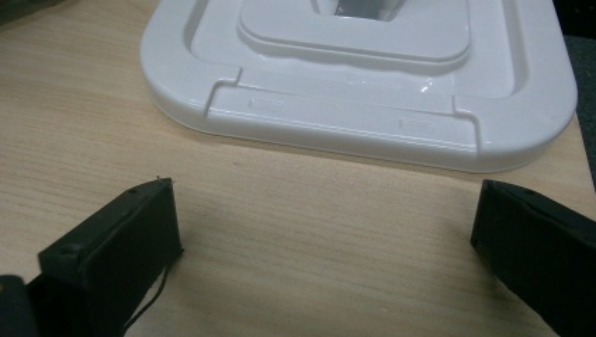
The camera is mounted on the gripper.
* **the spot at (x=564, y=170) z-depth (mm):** 107
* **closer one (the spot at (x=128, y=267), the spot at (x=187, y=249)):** spot at (x=128, y=267)
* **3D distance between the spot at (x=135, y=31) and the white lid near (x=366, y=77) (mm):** 108
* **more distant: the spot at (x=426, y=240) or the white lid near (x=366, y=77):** white lid near (x=366, y=77)
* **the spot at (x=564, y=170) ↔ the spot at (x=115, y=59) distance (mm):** 183
